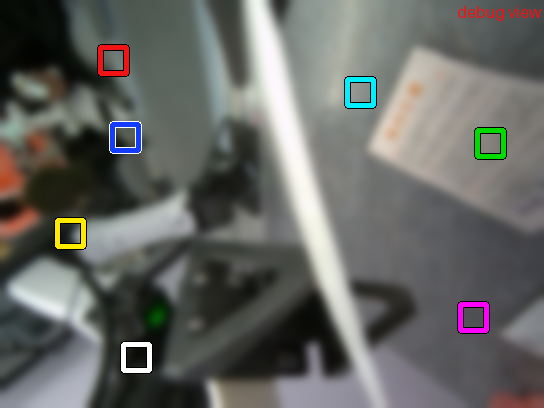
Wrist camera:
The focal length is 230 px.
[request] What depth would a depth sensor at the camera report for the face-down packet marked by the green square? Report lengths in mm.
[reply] 238
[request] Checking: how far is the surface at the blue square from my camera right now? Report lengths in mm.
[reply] 812
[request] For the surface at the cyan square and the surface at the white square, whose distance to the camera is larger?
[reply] surface at the cyan square
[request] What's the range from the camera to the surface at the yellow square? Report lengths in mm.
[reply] 333
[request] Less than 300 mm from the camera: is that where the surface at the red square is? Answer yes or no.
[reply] no
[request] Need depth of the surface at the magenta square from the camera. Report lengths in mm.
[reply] 334
